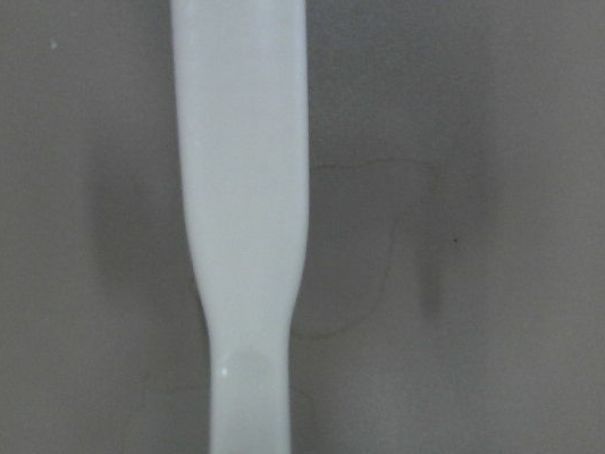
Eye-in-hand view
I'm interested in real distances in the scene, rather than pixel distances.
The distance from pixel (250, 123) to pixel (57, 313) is 0.124 metres.
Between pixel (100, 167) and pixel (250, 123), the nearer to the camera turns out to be pixel (250, 123).
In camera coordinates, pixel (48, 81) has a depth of 0.203 metres.
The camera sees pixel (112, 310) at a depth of 0.216 metres.
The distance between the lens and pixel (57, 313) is 0.215 metres.
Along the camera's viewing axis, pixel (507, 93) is 0.207 metres out.
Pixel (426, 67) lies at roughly 0.205 metres from the camera.
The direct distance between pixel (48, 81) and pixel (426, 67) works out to 0.148 metres.
